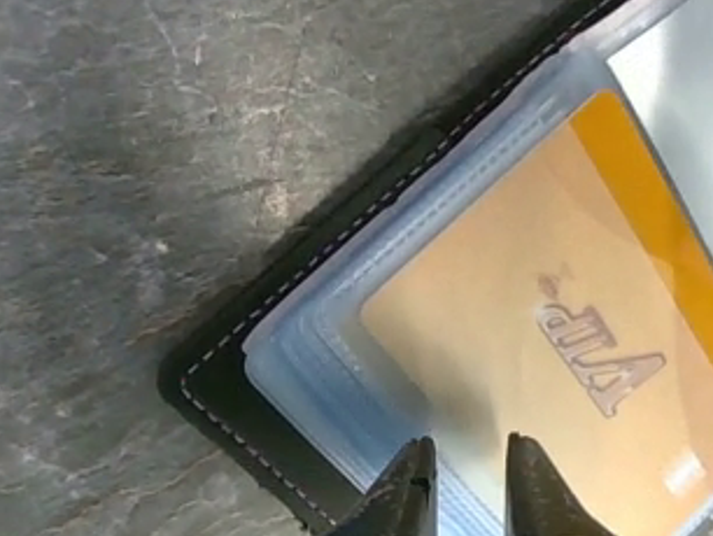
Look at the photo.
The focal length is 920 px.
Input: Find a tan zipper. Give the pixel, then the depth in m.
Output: Tan zipper not found.
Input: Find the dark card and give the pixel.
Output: Not visible.
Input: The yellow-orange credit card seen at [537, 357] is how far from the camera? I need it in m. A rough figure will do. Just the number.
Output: 0.15
